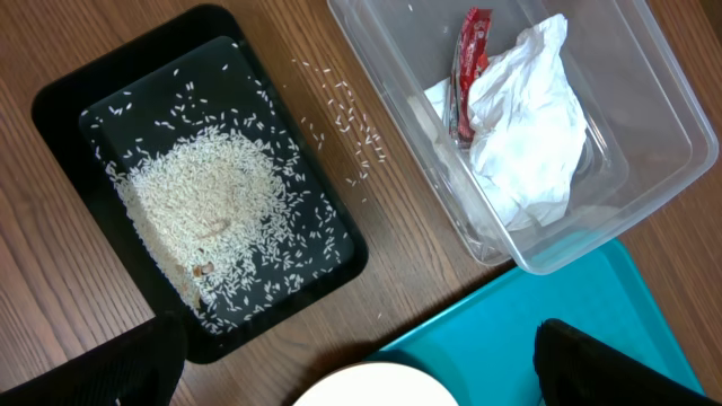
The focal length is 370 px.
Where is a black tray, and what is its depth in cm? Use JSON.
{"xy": [91, 86], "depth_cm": 31.8}
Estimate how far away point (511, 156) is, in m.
0.330
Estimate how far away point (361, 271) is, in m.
0.353
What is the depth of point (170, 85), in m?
0.342
